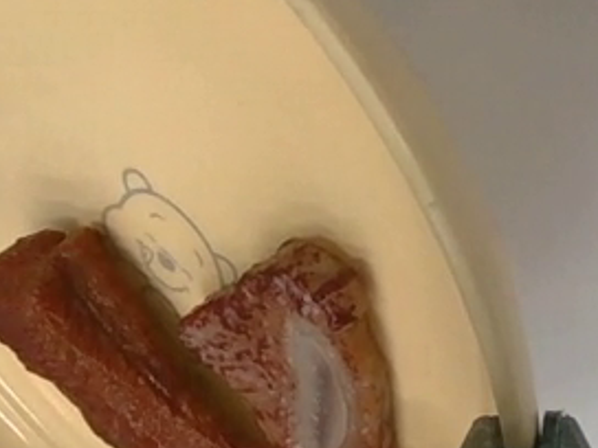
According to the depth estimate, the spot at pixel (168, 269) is 20.0 centimetres from the camera.
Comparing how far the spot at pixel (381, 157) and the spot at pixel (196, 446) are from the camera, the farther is the spot at pixel (196, 446).
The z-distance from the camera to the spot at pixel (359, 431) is 16.8 centimetres.
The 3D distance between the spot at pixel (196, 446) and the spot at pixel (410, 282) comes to 6.9 centimetres.
